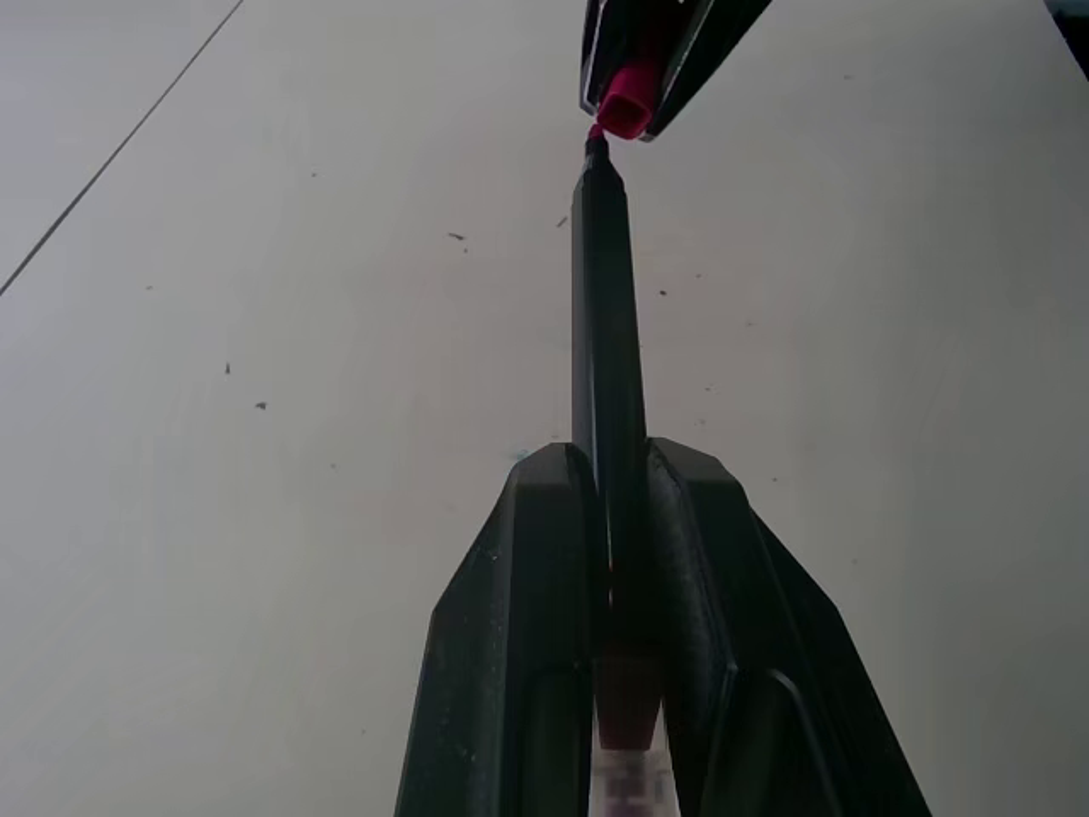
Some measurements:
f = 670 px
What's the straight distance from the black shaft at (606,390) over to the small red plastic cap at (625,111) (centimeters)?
5.1cm
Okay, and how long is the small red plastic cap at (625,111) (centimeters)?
1.3cm
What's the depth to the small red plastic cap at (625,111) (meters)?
0.112m
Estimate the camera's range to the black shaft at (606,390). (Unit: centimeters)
9.5cm
